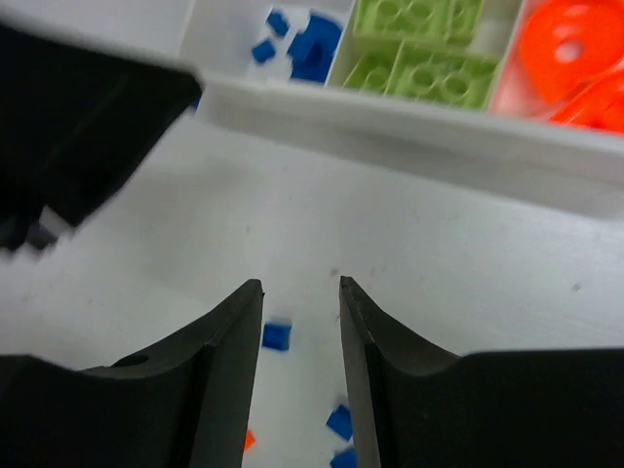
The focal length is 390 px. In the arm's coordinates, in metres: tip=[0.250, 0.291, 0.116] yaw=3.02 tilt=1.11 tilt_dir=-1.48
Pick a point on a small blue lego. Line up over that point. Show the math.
Small blue lego: at (338, 421)
Spot straight below the gripper: (367, 294)
Error right in the picture ≈ -0.016 m
Error up in the picture ≈ -0.072 m
Picture right, in the arm's axes = (cos(yaw), sin(yaw)) = (cos(3.02), sin(3.02)) = (-0.993, 0.121)
Picture up, in the arm's axes = (-sin(yaw), cos(yaw)) = (-0.121, -0.993)
Move = error right × picture right + error up × picture up = -0.016 × (-0.993, 0.121) + (-0.072) × (-0.121, -0.993) = (0.025, 0.070) m
New position = tip + move = (0.250, 0.291) + (0.025, 0.070) = (0.275, 0.361) m
Length of the move = √(0.025² + 0.070²) = 0.074 m
Lined up before moving (within 0.02 m)? 0.074 ≥ 0.02, so no
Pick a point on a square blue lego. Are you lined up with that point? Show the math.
Square blue lego: at (276, 336)
Spot straight below the gripper: (367, 294)
Error right in the picture ≈ -0.058 m
Error up in the picture ≈ -0.025 m
Picture right, in the arm's axes = (cos(yaw), sin(yaw)) = (cos(3.02), sin(3.02)) = (-0.993, 0.121)
Picture up, in the arm's axes = (-sin(yaw), cos(yaw)) = (-0.121, -0.993)
Move = error right × picture right + error up × picture up = -0.058 × (-0.993, 0.121) + (-0.025) × (-0.121, -0.993) = (0.061, 0.018) m
New position = tip + move = (0.250, 0.291) + (0.061, 0.018) = (0.311, 0.309) m
Length of the move = √(0.061² + 0.018²) = 0.064 m
Lined up (within 0.02 m)? 0.064 ≥ 0.02, so no
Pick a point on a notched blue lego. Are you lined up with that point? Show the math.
Notched blue lego: at (263, 53)
Spot straight below the gripper: (367, 294)
Error right in the picture ≈ -0.063 m
Error up in the picture ≈ 0.171 m
Picture right, in the arm's axes = (cos(yaw), sin(yaw)) = (cos(3.02), sin(3.02)) = (-0.993, 0.121)
Picture up, in the arm's axes = (-sin(yaw), cos(yaw)) = (-0.121, -0.993)
Move = error right × picture right + error up × picture up = -0.063 × (-0.993, 0.121) + 0.171 × (-0.121, -0.993) = (0.042, -0.177) m
New position = tip + move = (0.250, 0.291) + (0.042, -0.177) = (0.292, 0.114) m
Length of the move = √(0.042² + (-0.177)²) = 0.182 m
Lined up (within 0.02 m)? 0.182 ≥ 0.02, so no
